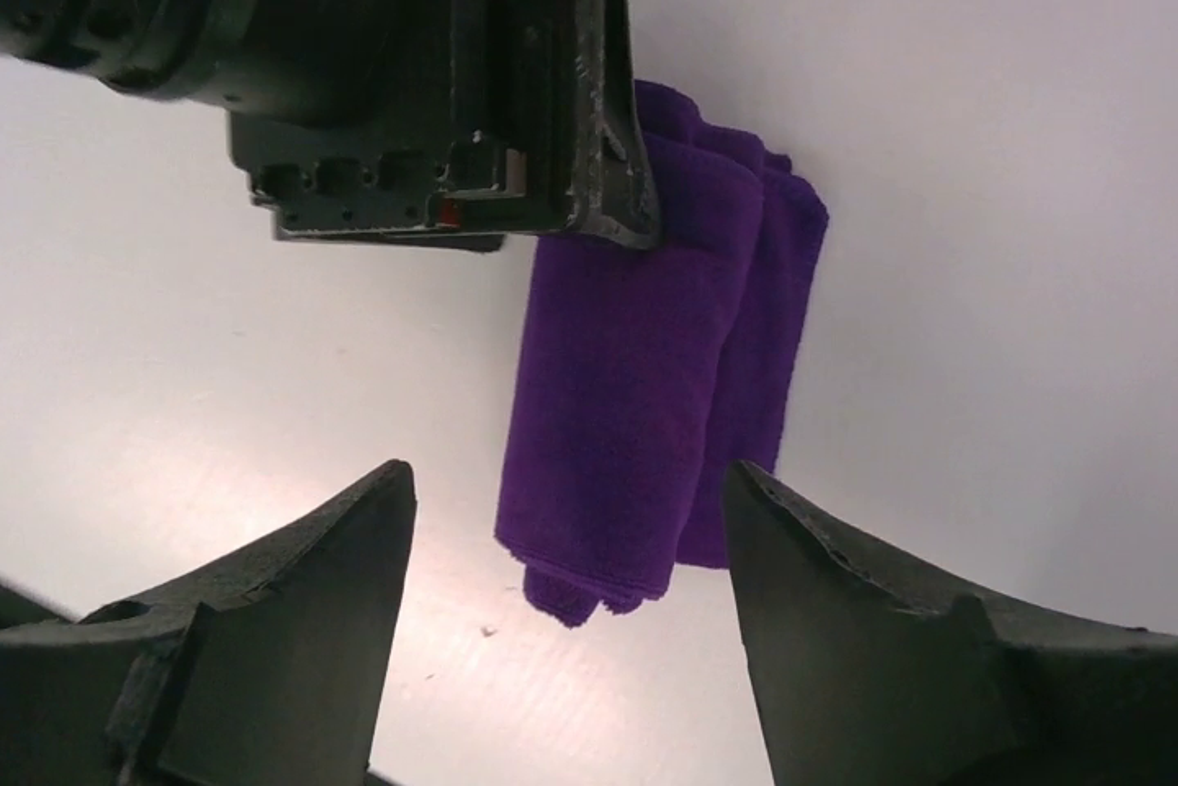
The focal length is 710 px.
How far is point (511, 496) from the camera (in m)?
0.21
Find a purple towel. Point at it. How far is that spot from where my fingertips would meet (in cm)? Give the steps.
Where the fingertips would meet: pixel (564, 485), depth ≈ 14.9 cm
Purple towel: pixel (663, 328), depth ≈ 20.3 cm
Forward = object depth − fingertip depth = 20.3 − 14.9 = 5.4 cm
Right of the fingertips ≈ 2.8 cm
Down from the fingertips ≈ -3.9 cm
Straight-line distance = √(forward² + right² + down²) = √(5.4² + 2.8² + (-3.9)²) = 7.2 cm
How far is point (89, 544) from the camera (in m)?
0.25
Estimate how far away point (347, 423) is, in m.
0.26
